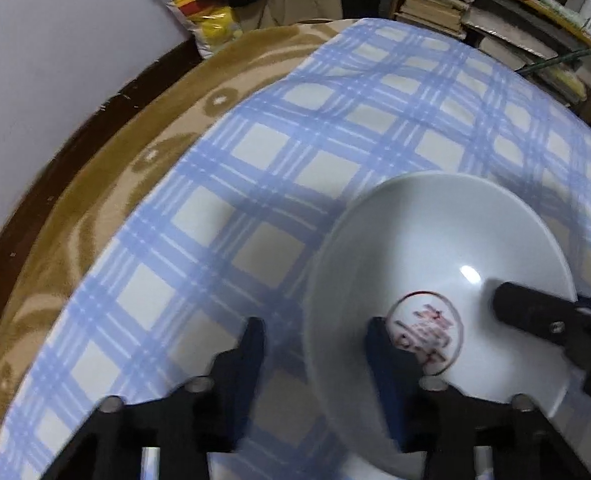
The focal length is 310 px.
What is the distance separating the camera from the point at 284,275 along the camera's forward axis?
149 millimetres

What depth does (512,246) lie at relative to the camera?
109 mm

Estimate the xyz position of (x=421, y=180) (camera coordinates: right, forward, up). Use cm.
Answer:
(4.7, 10.7, 2.2)

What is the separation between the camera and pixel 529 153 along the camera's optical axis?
184 millimetres

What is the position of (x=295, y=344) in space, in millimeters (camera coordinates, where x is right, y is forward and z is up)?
(0, 134, -47)

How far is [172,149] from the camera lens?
199 millimetres

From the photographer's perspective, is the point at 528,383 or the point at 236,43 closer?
the point at 528,383

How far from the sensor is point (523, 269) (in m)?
0.11

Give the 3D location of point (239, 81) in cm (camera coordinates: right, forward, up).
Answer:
(-5.1, 24.2, 13.9)

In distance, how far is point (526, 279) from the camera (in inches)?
4.20

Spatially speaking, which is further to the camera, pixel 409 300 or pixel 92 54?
pixel 92 54

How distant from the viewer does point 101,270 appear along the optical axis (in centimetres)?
15.9

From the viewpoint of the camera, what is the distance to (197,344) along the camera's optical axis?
5.40 inches

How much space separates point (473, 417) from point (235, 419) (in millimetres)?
61

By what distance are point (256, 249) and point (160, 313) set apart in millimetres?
61

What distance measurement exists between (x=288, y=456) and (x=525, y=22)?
1.02 m

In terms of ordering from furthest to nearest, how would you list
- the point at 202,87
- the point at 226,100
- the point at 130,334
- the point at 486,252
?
the point at 202,87
the point at 226,100
the point at 130,334
the point at 486,252

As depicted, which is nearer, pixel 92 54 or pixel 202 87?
pixel 202 87

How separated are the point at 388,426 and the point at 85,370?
15.9 cm

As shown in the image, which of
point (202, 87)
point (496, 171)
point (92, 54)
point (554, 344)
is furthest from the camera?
point (92, 54)

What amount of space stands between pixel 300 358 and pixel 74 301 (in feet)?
0.46

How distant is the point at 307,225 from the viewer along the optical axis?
16.0 cm

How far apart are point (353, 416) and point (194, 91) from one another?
12.23 inches
